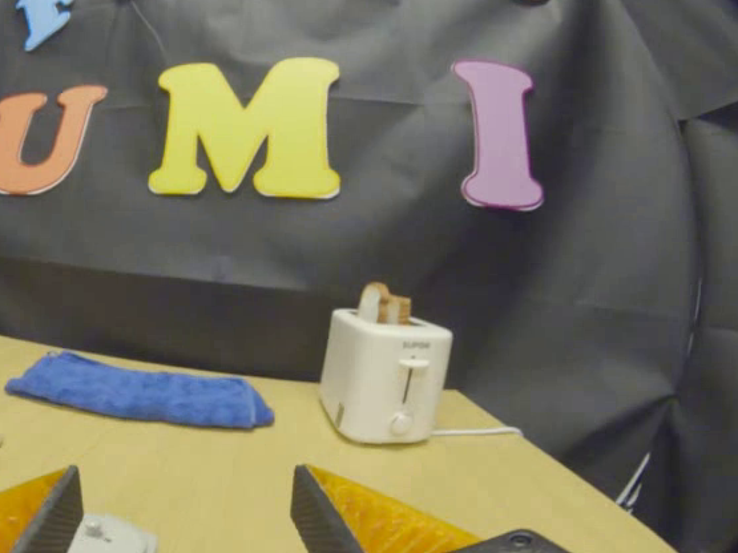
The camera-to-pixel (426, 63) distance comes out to 69.9 cm.
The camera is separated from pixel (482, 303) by 70.9 cm.
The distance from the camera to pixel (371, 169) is 69.5 cm.
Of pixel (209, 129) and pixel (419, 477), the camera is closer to pixel (419, 477).
